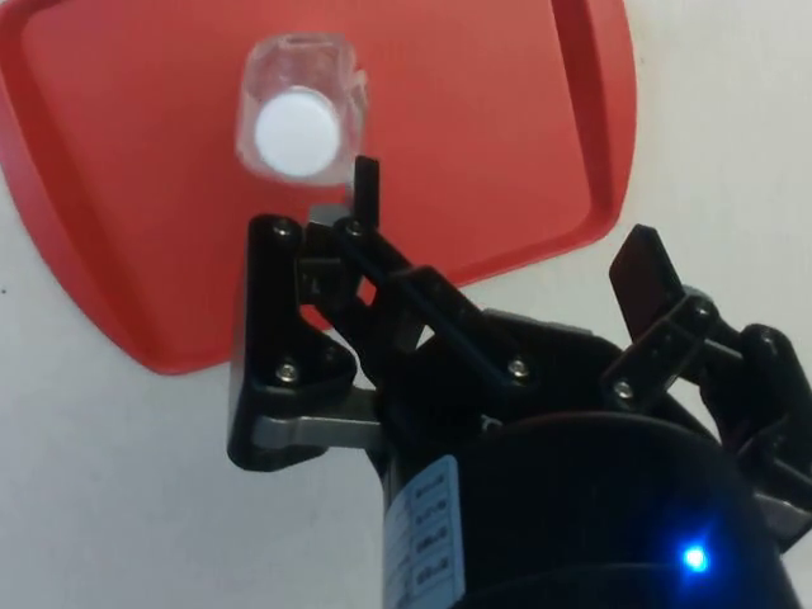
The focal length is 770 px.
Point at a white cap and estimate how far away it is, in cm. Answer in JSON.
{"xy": [297, 130], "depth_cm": 28.4}
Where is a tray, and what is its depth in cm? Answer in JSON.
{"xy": [500, 138], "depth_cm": 51.7}
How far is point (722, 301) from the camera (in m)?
0.580
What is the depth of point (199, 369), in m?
0.545
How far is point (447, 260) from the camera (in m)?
0.544
